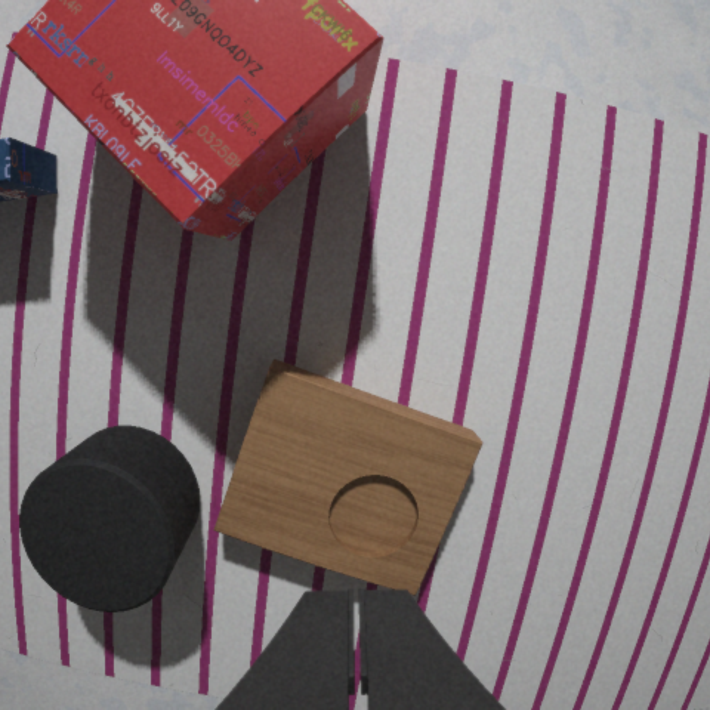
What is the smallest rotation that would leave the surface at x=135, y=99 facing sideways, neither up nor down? 90°.
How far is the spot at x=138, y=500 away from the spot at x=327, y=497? 6 cm.
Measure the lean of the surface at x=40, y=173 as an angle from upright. 0°.
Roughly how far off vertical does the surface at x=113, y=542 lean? 90°.
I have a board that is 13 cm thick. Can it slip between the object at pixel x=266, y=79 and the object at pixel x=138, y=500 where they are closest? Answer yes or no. No.
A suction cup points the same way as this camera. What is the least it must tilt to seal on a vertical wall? 82°.
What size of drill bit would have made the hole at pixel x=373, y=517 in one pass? 3 cm.
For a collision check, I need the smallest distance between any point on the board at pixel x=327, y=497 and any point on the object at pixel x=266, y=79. 4 cm.
